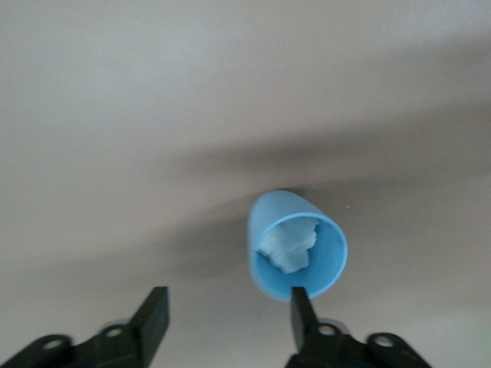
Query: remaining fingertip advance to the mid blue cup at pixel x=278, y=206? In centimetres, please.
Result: around 10.9 centimetres
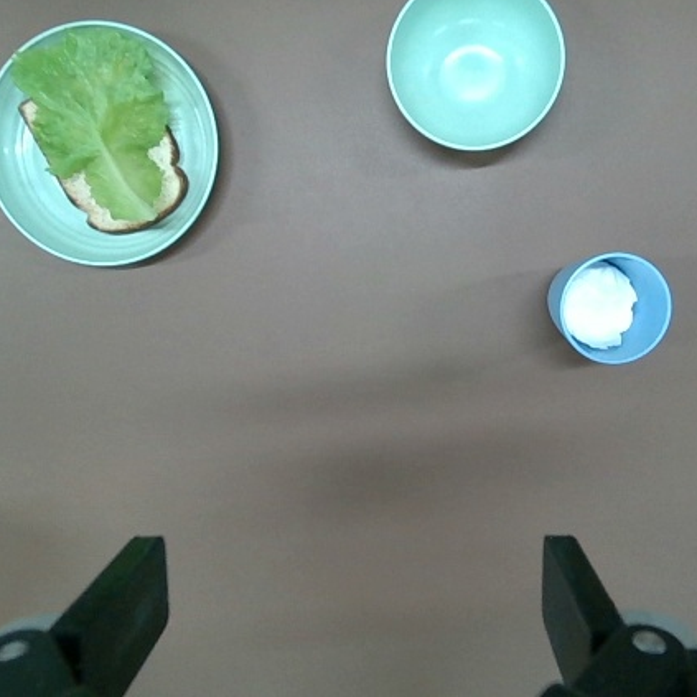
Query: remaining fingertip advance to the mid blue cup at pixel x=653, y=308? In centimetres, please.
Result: around 31.8 centimetres
